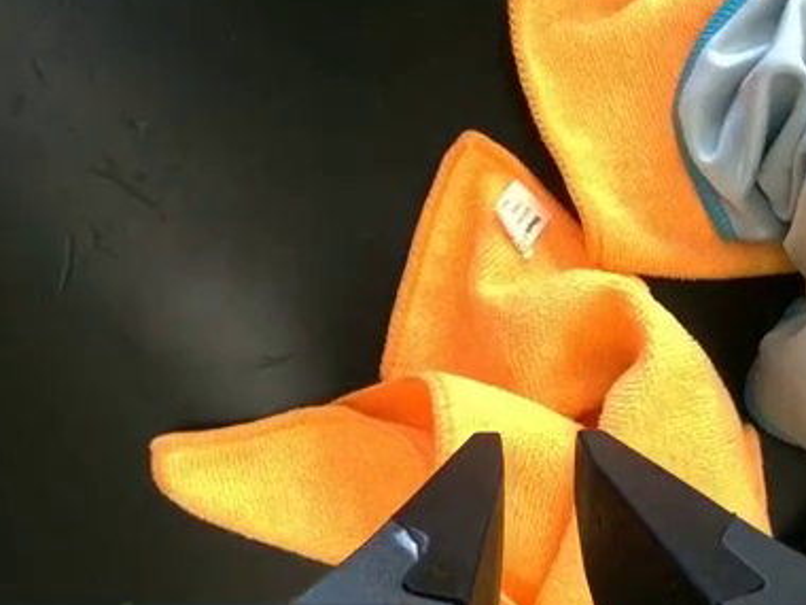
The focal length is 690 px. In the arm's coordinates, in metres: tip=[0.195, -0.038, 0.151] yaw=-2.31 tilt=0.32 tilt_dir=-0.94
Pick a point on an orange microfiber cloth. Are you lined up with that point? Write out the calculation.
Orange microfiber cloth: pixel (541, 351)
Going straight down, the gripper lands at: (500, 393)
Offset right in the image ≈ 0.015 m
Offset up in the image ≈ 0.013 m
Image right, in the arm's axes = (cos(yaw), sin(yaw)) = (cos(-2.31), sin(-2.31)) = (-0.674, -0.739)
Image up, in the arm's axes = (-sin(yaw), cos(yaw)) = (0.739, -0.674)
Move = offset right × image right + offset up × image up = 0.015 × (-0.674, -0.739) + 0.013 × (0.739, -0.674) = (-0.001, -0.020) m
Goal = tip + move = (0.195, -0.038) + (-0.001, -0.020) = (0.194, -0.058) m
Distance to move = √((-0.001)² + (-0.020)²) = 0.02002 m
Lined up (within 0.02 m)? 0.02002 ≥ 0.02, so no
